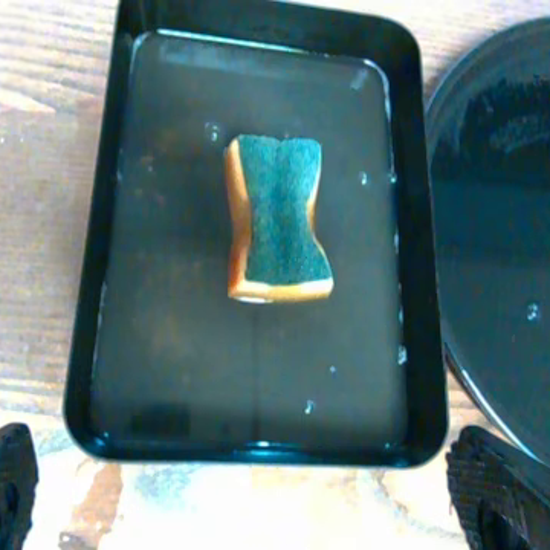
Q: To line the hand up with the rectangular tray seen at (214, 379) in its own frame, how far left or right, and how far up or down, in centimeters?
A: left: 1.5 cm, down: 9.7 cm
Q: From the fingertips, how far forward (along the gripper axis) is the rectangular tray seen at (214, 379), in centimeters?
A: 14.7 cm
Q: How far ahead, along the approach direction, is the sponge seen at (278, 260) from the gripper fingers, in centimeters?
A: 17.3 cm
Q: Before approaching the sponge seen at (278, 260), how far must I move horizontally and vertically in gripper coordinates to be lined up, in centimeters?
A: right: 1.9 cm, down: 3.8 cm
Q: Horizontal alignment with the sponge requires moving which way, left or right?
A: right
